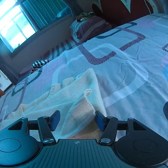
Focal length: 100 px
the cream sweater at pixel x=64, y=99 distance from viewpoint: 22 cm
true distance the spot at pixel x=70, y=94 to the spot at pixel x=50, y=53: 161 cm
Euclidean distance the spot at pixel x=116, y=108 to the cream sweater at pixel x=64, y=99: 12 cm
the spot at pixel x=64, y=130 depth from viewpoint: 13 cm
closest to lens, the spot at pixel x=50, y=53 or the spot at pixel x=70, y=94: the spot at pixel x=70, y=94
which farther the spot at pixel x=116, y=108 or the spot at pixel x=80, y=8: the spot at pixel x=80, y=8
